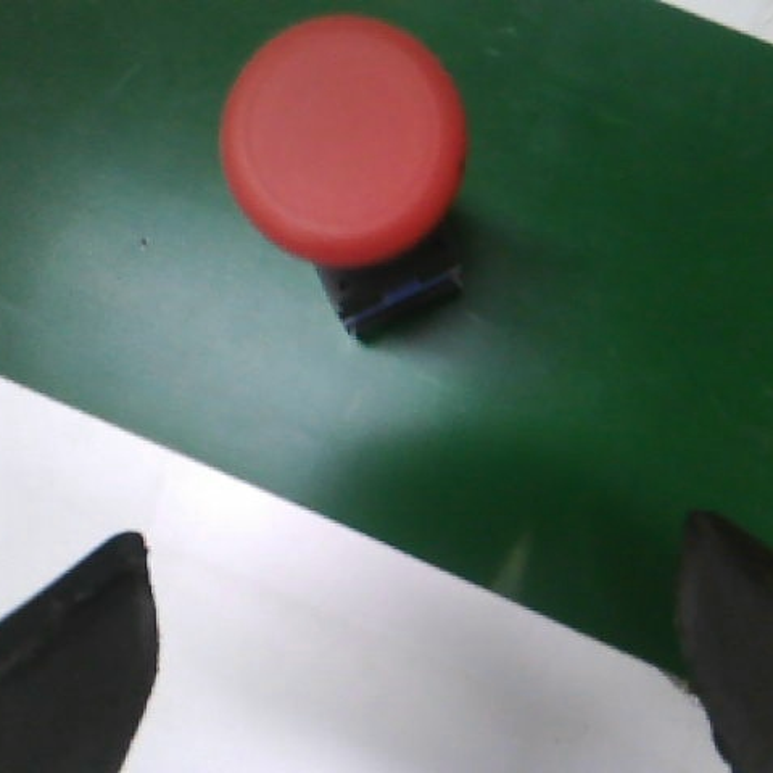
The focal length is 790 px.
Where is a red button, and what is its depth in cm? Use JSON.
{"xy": [343, 132], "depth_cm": 11.0}
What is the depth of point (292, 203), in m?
0.109
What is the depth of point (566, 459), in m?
0.189
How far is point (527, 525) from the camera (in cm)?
18.8
